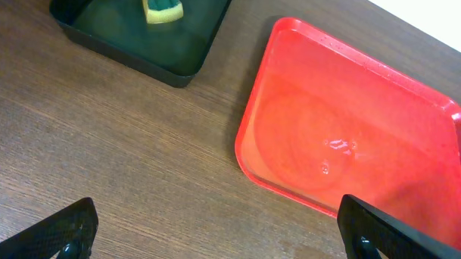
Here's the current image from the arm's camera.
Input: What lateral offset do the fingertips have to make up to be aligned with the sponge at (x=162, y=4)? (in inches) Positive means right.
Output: -3.1
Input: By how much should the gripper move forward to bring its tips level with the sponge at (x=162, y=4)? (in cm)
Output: 30.6
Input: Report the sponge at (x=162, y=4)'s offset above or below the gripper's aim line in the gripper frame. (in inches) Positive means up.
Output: 2.8
